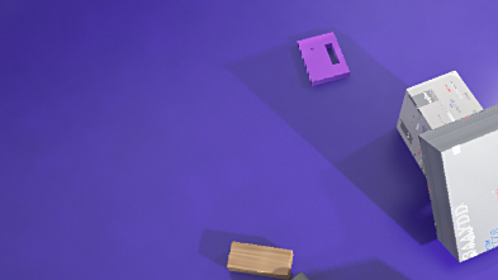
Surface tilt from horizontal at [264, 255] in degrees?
0°
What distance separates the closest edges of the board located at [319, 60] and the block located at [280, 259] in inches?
8.7 inches
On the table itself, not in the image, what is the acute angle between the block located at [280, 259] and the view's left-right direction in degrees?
11°
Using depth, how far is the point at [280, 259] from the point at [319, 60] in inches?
10.6 inches
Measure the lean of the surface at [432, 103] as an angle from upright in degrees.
90°
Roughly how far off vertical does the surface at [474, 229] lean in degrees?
36°
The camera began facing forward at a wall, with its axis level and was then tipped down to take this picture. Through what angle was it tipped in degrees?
62°
